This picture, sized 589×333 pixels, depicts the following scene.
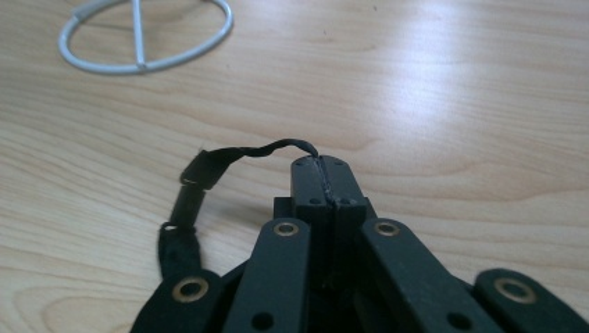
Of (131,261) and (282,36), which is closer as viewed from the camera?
(131,261)

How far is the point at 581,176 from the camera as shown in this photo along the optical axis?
15.2cm

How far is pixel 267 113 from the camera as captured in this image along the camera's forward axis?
184 millimetres

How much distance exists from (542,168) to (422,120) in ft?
0.210

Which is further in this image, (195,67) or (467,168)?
(195,67)

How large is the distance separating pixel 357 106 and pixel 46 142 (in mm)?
183

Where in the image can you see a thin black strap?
(229,157)

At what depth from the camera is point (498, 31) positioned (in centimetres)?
24.0

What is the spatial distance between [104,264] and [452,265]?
146mm

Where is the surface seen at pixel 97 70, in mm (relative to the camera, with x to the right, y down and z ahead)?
(-137, -67, 209)

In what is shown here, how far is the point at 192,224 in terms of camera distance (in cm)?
13.7

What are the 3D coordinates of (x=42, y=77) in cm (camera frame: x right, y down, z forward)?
(-17.7, -6.3, 21.1)

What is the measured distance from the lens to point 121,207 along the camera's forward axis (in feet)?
0.473

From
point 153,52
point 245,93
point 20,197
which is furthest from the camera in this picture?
point 153,52

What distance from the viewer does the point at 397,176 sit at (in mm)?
153

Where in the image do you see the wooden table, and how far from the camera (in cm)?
[450,89], 19.5 cm

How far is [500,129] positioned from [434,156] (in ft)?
0.158

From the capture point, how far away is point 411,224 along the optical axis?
0.137 m

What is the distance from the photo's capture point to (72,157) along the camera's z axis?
16.4 centimetres
